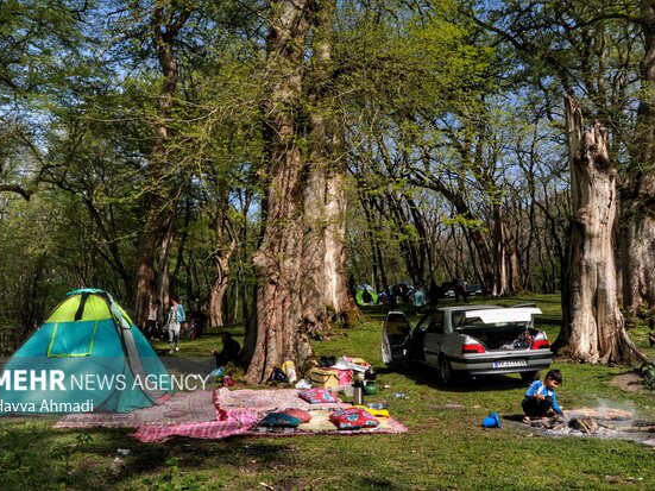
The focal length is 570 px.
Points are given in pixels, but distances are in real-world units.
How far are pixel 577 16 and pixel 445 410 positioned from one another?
1678cm

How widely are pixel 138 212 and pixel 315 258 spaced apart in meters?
15.4

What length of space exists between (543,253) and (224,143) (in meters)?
55.7

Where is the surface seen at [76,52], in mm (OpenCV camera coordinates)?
(-8224, -6314, 18578)

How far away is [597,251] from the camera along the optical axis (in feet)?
44.6

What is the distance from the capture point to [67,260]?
130 ft

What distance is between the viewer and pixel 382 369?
14353 mm

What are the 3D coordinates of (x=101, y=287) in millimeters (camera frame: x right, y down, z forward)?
(-19447, 3580, 48809)

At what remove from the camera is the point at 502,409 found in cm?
984

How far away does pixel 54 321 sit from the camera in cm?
1078

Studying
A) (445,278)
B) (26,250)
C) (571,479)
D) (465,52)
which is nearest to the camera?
(571,479)

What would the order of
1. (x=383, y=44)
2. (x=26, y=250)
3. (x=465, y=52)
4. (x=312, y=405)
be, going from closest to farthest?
(x=312, y=405) → (x=383, y=44) → (x=465, y=52) → (x=26, y=250)

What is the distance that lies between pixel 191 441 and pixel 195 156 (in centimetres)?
532

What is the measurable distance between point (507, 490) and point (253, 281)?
764 centimetres

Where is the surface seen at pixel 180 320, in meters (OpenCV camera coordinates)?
(-4.62, 2.35, 17.81)

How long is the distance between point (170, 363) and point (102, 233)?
53.0 feet

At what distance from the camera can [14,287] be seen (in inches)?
1630

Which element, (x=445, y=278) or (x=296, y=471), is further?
(x=445, y=278)

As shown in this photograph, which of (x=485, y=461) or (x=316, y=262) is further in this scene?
(x=316, y=262)

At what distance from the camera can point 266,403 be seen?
33.1 feet

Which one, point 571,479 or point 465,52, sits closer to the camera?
point 571,479

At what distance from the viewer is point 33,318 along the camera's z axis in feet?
139

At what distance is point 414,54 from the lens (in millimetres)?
12875
